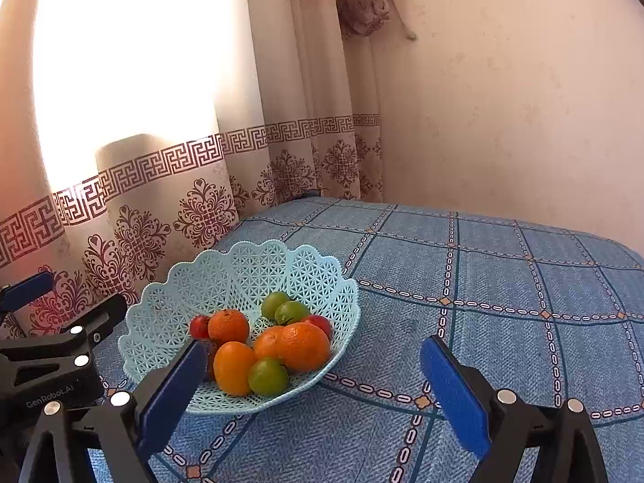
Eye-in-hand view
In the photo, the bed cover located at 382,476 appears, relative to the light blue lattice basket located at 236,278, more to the right.
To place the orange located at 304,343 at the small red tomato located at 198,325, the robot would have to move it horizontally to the left in the image.
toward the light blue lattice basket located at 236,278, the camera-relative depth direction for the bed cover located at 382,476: farther
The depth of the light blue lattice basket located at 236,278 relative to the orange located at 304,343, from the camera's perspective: farther.
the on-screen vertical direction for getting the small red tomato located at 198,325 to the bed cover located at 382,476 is down
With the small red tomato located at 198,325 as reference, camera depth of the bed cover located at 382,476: closer.
